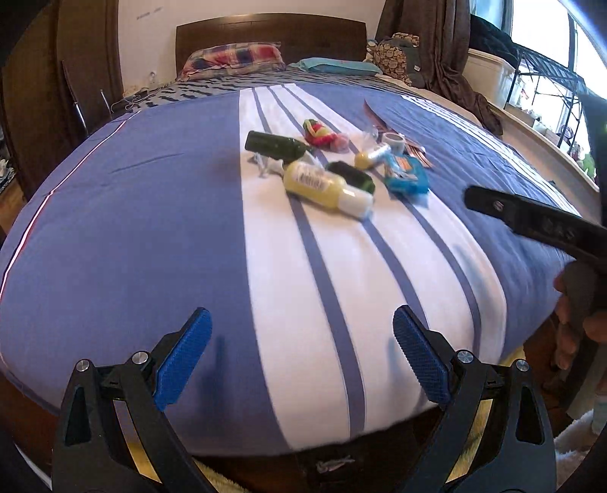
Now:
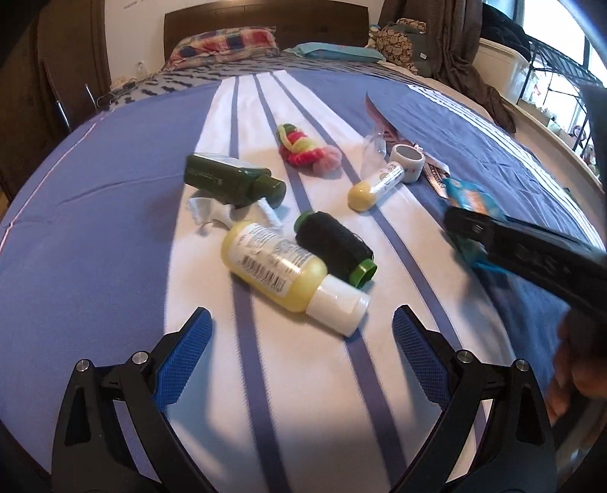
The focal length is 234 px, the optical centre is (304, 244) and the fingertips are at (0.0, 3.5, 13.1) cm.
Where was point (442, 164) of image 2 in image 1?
[420, 146]
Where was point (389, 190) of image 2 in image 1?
[381, 157]
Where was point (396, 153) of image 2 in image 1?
[385, 137]
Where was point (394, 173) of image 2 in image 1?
[384, 148]
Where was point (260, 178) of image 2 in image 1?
[301, 145]
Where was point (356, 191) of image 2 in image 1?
[358, 156]
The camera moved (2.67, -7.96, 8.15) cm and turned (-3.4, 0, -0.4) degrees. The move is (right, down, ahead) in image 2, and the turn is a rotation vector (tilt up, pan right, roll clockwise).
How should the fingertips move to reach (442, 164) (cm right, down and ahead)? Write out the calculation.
In image 1: (420, 146)
Lens distortion: too large to triangulate
Depth ≈ 20.2 cm
Right of the camera ≈ 14.3 cm
Down from the camera ≈ -8.3 cm
Offset = (right, down, depth) - fingertips = (14.3, -8.3, 20.2) - (0.0, 3.5, 13.1) = (14.3, -11.8, 7.1) cm
If I closed now, would that point be between the fingertips? no
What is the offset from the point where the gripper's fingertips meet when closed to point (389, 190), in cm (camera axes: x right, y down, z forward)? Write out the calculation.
In image 1: (381, 157)
Lens distortion: too large to triangulate
Depth ≈ 18.2 cm
Right of the camera ≈ 7.0 cm
Down from the camera ≈ -4.5 cm
Offset = (right, down, depth) - fingertips = (7.0, -4.5, 18.2) - (0.0, 3.5, 13.1) = (7.0, -8.0, 5.1) cm
If I closed now, would that point be between the fingertips? no
